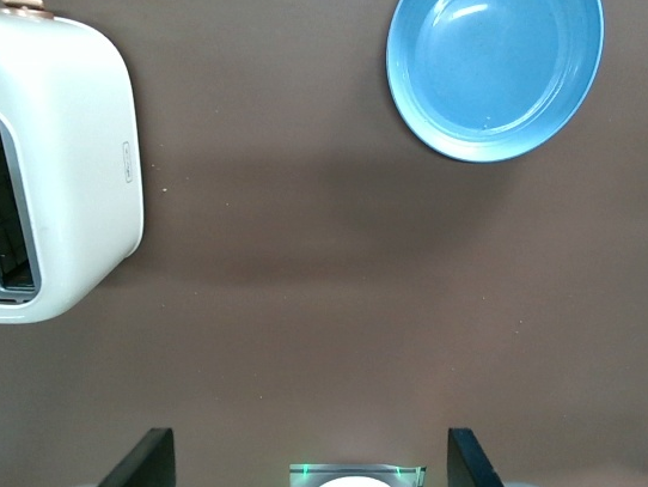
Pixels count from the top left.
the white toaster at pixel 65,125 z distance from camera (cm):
33.7
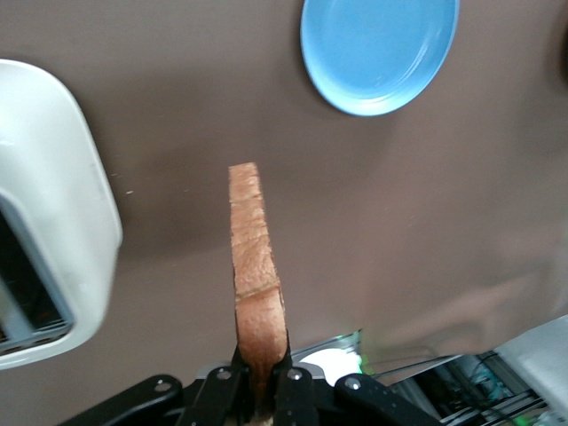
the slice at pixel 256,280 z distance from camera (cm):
13.3
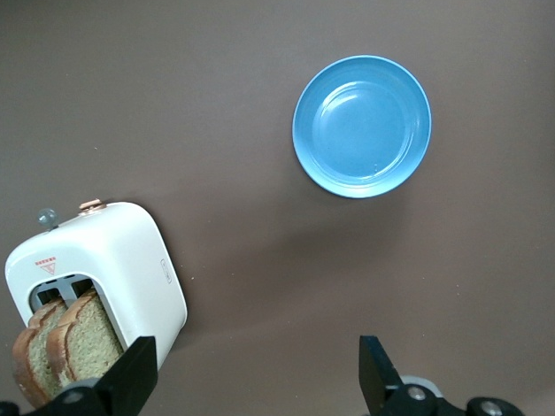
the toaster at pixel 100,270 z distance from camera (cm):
38.4
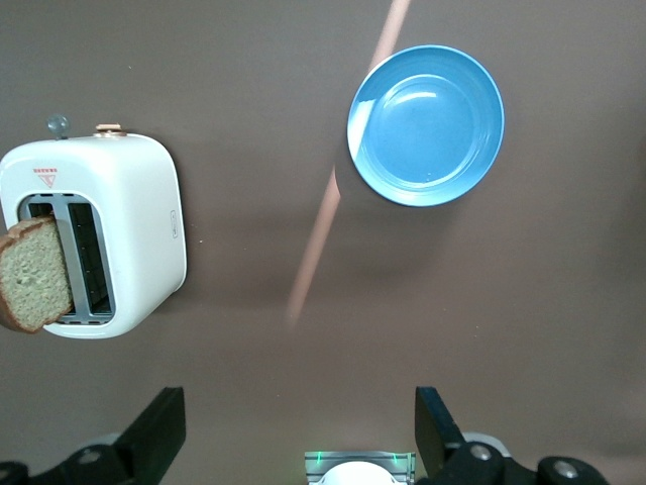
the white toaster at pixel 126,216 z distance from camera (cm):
41.5
